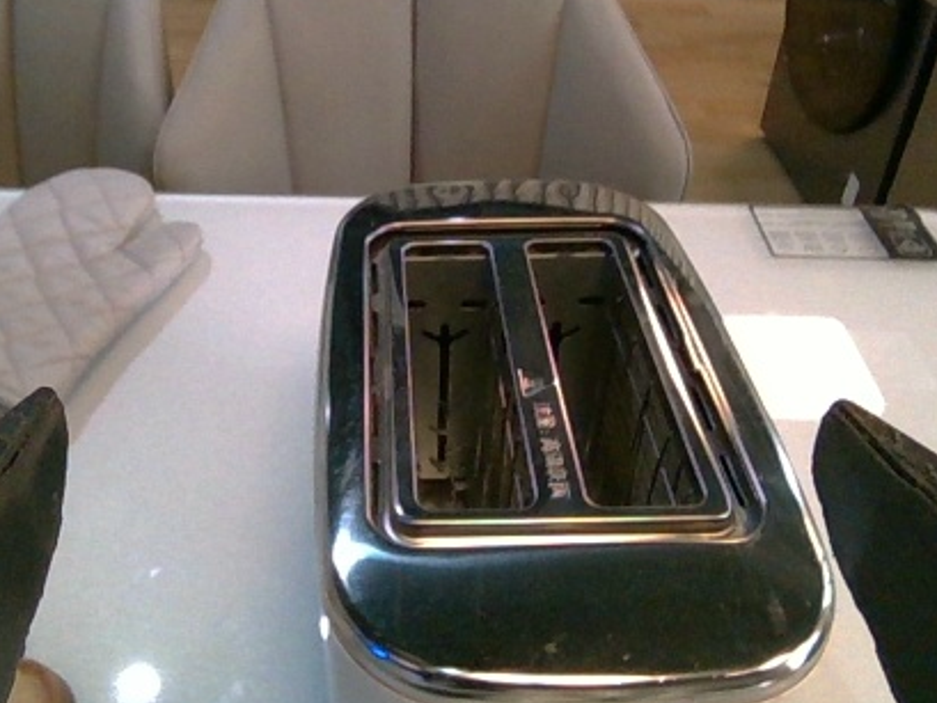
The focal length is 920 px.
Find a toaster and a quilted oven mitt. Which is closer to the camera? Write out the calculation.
Toaster: pixel (576, 566), depth ≈ 26.0 cm
Quilted oven mitt: pixel (81, 253), depth ≈ 68.7 cm
Compare the depths: 26.0 < 68.7
Closer: toaster
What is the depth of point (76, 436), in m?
0.57
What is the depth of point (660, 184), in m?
0.85
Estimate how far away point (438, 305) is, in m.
0.42
